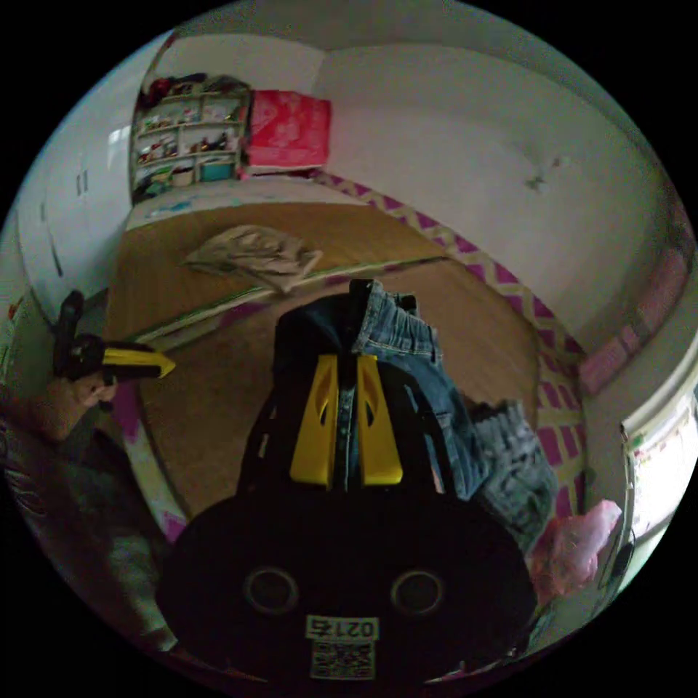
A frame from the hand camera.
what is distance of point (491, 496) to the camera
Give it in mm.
285 millimetres

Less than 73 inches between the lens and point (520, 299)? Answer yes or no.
Yes

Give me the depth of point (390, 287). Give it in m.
0.80 metres

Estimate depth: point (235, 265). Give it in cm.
56 centimetres

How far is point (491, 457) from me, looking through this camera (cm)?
32 centimetres

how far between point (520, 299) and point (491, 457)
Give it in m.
1.50 metres

